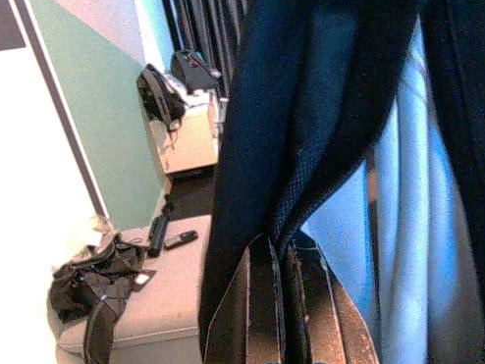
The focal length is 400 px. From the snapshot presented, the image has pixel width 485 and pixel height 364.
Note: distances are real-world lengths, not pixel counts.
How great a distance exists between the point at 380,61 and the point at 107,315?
99.0 centimetres

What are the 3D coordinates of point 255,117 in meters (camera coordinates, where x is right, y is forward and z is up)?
(0.003, 0.099, 0.016)

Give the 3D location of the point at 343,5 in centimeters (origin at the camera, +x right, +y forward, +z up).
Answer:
(2.7, 10.5, 4.7)

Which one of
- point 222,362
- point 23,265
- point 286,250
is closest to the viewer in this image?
point 222,362

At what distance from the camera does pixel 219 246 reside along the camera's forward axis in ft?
0.33

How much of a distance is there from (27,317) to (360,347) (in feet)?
3.34

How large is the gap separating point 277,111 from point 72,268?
1018mm

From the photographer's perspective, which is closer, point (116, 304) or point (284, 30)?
point (284, 30)

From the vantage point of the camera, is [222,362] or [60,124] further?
[60,124]

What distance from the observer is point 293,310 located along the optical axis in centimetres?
7.7

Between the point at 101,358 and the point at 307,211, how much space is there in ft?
3.23

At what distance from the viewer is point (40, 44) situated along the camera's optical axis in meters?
1.20

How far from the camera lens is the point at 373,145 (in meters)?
0.10

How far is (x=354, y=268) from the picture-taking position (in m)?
0.10

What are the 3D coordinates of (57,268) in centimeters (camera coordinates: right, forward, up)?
(-48.2, 103.3, -22.7)

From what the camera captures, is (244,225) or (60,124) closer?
(244,225)

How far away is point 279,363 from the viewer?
0.06 metres

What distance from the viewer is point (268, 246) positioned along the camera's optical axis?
0.310 feet

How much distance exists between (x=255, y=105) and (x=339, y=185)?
2.9 cm

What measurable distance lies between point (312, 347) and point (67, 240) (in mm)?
1092

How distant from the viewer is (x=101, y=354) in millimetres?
925

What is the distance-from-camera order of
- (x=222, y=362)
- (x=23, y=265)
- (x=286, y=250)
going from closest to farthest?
1. (x=222, y=362)
2. (x=286, y=250)
3. (x=23, y=265)

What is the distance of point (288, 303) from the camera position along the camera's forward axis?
8.1 centimetres
